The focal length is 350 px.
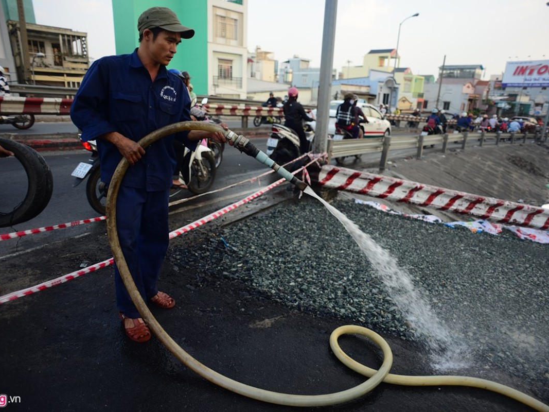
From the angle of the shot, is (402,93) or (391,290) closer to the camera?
(391,290)

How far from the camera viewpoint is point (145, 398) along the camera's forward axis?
2.12 m

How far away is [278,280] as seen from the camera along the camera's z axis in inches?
142

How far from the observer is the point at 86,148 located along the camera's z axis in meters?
4.85

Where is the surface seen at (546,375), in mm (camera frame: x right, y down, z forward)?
(2099, 1304, 2697)

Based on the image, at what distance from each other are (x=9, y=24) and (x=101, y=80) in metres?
32.4

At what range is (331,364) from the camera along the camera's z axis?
101 inches

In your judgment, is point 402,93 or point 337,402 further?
point 402,93

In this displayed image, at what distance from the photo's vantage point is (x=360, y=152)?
341 inches

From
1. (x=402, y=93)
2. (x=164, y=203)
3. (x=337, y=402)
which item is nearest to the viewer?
(x=337, y=402)

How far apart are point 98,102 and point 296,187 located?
442 cm

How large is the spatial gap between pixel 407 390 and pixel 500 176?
16.1 meters

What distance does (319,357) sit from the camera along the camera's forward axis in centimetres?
262

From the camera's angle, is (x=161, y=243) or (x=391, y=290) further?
(x=391, y=290)

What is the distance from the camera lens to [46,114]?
338 inches

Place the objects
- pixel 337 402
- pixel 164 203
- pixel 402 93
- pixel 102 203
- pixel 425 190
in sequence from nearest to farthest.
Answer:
pixel 337 402
pixel 164 203
pixel 102 203
pixel 425 190
pixel 402 93

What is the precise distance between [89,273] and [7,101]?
6.41m

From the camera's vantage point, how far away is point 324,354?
267 centimetres

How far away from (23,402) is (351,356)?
213 centimetres

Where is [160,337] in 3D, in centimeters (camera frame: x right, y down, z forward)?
(-76, 87, 234)

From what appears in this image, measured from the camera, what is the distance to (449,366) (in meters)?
2.68

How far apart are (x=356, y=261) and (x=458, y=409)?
2.01 meters

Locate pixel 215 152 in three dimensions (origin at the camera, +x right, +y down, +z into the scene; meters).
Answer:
(-1.39, -1.26, 8.24)
